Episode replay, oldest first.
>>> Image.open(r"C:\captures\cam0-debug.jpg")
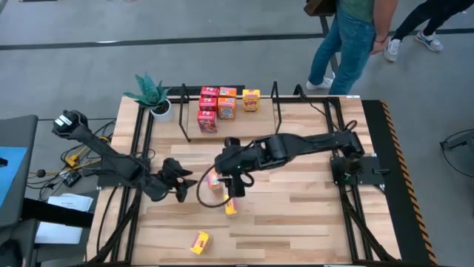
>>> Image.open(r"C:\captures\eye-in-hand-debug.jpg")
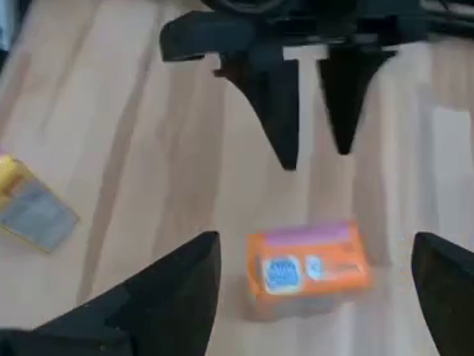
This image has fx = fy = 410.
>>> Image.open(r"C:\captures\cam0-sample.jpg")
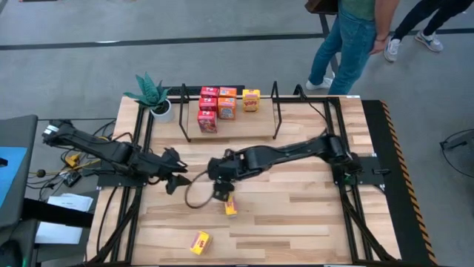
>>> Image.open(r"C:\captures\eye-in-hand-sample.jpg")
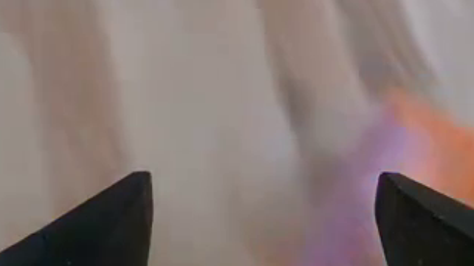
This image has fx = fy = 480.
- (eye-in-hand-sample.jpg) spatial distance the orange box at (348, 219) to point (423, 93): 0.077 metres
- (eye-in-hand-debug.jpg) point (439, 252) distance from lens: 0.088 metres
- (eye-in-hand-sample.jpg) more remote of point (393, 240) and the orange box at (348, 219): the orange box at (348, 219)
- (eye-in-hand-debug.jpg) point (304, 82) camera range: 0.432 metres
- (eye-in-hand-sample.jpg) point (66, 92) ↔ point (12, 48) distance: 0.041 metres
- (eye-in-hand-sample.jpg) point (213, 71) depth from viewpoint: 0.256 metres
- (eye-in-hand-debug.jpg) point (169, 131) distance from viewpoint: 0.410 metres
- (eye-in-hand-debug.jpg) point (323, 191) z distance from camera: 0.388 metres
